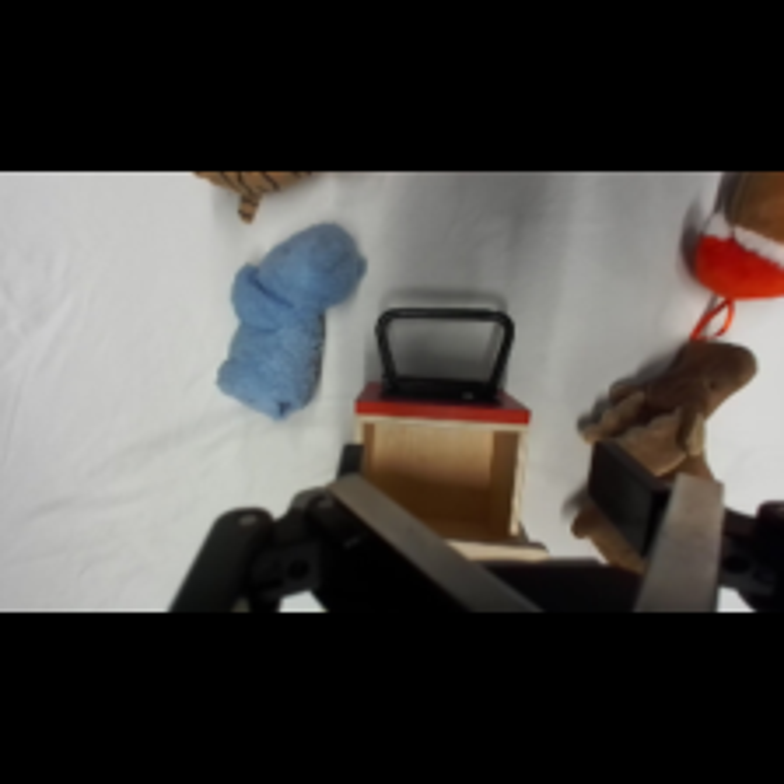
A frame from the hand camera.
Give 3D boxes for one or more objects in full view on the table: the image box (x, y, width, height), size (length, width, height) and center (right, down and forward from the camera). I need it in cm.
blue plush toy: [217, 224, 151, 196], [13.9, 7.9, 7.2], [-7.7, -6.0, 32.2] cm

